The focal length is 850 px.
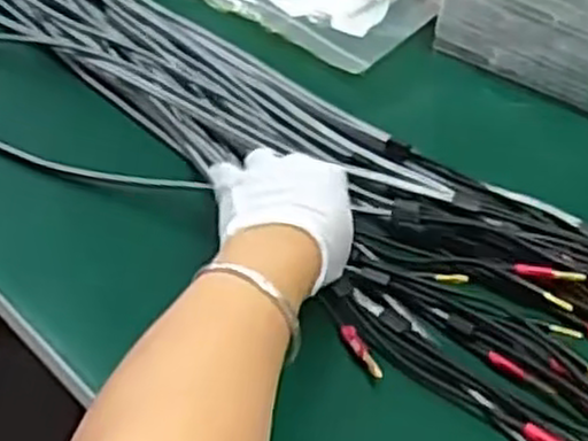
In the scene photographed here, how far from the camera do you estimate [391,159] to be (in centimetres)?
65.3

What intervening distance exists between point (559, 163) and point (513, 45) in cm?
12.3

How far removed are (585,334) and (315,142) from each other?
25.0cm

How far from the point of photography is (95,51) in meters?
0.751

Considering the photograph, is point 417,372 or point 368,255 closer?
point 417,372

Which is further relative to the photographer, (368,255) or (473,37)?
(473,37)

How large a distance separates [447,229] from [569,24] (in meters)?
0.261

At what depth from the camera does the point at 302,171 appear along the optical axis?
1.773 ft

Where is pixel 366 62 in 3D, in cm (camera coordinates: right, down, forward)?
(6.7, -14.3, 75.7)

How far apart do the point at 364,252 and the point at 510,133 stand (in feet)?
0.787

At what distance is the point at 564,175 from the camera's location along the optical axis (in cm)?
69.7

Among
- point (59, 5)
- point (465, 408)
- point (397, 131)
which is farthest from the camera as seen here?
point (59, 5)

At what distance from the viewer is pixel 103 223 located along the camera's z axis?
765 millimetres

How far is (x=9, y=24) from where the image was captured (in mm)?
778

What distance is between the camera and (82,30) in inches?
30.63

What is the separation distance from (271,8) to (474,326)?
0.414 metres

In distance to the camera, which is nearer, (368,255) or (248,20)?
(368,255)

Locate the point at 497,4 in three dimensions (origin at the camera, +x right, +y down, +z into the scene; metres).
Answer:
(0.186, -0.197, 0.745)

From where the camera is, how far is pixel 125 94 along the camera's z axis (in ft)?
2.313

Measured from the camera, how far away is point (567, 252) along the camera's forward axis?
57.3cm

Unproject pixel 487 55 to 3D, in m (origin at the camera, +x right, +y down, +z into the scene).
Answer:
(0.182, -0.154, 0.772)

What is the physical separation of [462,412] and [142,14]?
0.502 meters

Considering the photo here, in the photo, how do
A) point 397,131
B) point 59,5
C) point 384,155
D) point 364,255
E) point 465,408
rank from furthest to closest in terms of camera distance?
point 59,5, point 397,131, point 384,155, point 364,255, point 465,408
